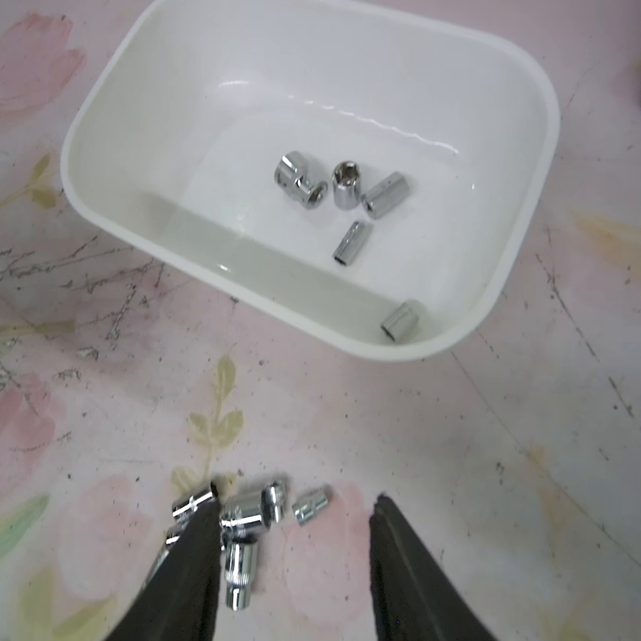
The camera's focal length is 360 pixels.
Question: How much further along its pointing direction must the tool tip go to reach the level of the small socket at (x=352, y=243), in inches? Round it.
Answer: approximately 6 in

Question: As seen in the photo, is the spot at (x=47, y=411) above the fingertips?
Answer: yes

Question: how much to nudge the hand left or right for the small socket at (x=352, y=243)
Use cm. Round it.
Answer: 4 cm right

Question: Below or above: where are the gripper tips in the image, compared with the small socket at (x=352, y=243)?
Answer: below

